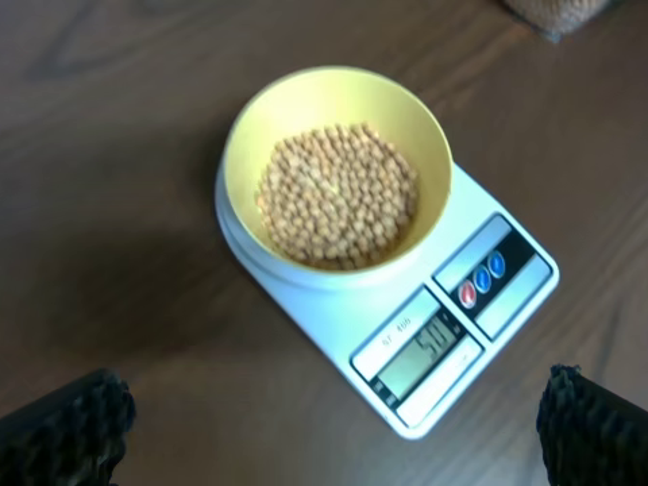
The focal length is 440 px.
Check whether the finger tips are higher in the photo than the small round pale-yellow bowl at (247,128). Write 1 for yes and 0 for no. 0
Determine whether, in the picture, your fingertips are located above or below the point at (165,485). above
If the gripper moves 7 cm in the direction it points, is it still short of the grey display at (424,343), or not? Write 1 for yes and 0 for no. 1
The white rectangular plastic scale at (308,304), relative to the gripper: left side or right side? left
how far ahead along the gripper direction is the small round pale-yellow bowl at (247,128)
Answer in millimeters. 180 mm
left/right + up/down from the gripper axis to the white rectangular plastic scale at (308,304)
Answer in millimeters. 19 mm to the left, 79 mm down
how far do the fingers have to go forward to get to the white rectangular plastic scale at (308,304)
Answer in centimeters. 15.5 cm
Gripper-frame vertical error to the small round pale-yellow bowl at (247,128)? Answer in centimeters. 2.2 cm up
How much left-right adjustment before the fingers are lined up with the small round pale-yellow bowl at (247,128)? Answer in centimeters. 5.2 cm to the left
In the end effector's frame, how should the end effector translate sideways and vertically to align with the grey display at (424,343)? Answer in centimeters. 5.2 cm to the right, 10.1 cm down
